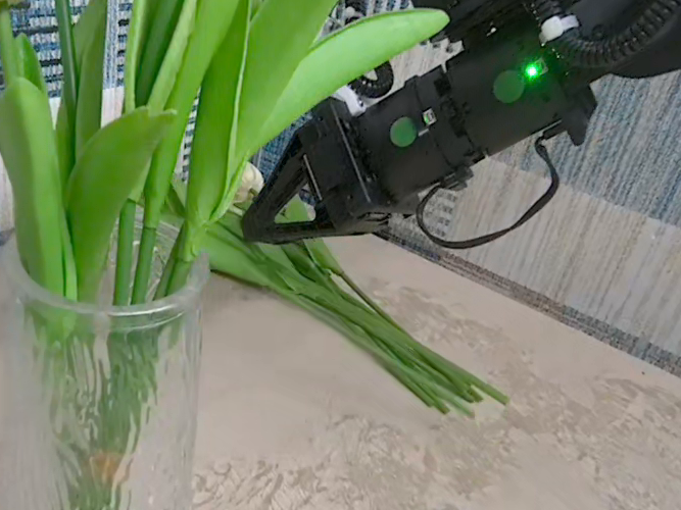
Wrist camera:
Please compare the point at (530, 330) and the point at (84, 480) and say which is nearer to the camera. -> The point at (84, 480).
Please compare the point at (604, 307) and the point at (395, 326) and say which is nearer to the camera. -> The point at (395, 326).
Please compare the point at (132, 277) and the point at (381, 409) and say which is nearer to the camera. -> The point at (132, 277).
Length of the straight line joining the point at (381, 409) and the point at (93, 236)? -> 0.352 meters.
